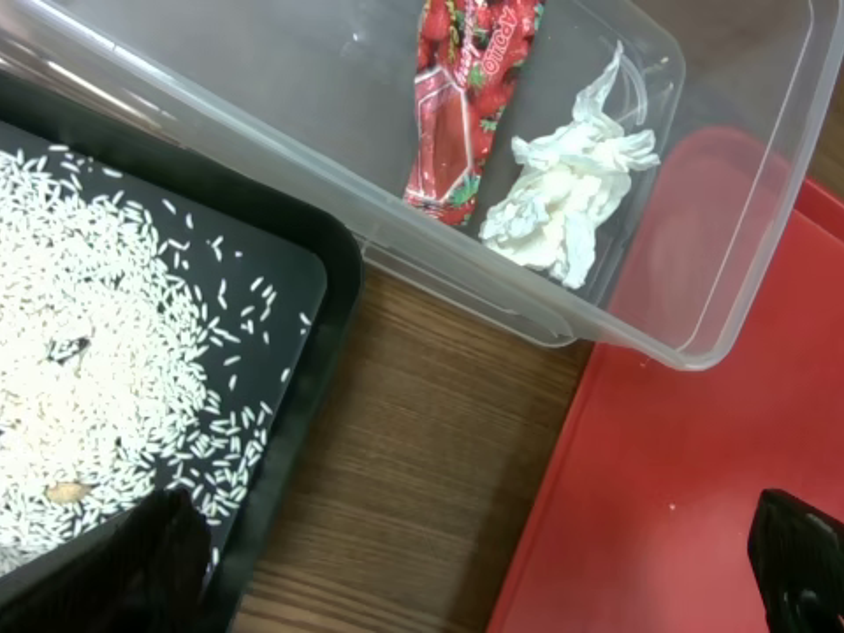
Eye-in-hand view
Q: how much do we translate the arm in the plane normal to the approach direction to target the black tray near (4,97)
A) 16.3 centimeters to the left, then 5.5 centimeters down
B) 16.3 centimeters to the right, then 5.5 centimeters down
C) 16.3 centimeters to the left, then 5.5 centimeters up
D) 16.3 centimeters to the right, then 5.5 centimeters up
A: C)
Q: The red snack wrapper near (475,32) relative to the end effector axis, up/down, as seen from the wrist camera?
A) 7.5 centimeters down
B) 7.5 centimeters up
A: B)
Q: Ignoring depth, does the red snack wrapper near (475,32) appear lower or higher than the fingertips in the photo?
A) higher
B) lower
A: A)
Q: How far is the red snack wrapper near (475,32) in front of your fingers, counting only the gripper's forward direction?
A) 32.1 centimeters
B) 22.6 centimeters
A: B)
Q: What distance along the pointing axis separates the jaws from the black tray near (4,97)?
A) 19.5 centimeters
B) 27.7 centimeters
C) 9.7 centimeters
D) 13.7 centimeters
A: D)
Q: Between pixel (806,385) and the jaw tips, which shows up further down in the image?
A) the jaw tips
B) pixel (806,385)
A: A)
